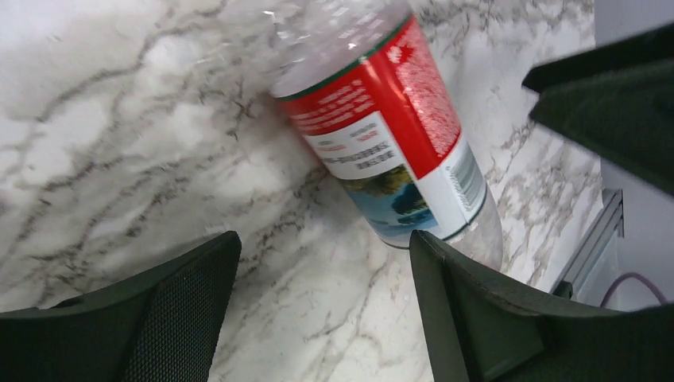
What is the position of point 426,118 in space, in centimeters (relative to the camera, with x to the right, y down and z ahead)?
(3.2, -2.9, 12.8)

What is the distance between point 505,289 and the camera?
84 mm

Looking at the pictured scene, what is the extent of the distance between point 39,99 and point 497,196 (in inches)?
12.00

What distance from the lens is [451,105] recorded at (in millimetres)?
140

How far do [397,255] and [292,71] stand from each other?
0.130 metres

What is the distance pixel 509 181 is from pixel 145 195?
0.291 m

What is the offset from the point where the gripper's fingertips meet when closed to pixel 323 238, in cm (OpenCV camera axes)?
(-0.1, 0.4, 3.5)

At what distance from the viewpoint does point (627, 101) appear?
0.116 meters

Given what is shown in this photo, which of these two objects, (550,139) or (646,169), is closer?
(646,169)

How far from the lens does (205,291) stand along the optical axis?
112mm

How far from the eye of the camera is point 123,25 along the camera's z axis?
0.119 metres

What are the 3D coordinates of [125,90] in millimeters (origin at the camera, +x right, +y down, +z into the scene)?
(-76, -37, 122)

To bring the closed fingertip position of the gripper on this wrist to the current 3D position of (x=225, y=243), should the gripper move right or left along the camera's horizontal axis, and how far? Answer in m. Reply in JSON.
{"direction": "left", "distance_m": 0.037}

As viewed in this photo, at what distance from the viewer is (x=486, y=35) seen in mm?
264

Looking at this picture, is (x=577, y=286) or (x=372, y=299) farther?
(x=577, y=286)

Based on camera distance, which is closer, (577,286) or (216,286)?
(216,286)

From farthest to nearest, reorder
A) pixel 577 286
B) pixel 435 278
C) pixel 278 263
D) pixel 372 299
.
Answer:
pixel 577 286
pixel 372 299
pixel 278 263
pixel 435 278

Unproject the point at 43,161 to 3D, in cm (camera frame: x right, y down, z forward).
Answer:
(-9.6, -1.1, 11.0)

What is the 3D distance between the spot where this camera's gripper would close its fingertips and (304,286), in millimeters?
44

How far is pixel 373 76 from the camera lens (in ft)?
0.375

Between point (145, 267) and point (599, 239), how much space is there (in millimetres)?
582

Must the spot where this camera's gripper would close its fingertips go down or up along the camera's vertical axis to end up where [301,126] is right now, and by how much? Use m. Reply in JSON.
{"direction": "up", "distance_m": 0.046}

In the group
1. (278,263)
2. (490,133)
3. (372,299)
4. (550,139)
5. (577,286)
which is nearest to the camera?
(278,263)

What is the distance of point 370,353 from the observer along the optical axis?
0.714 ft

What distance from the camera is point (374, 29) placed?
0.119 m

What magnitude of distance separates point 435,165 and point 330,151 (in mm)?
42

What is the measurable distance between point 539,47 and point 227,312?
34.9 cm
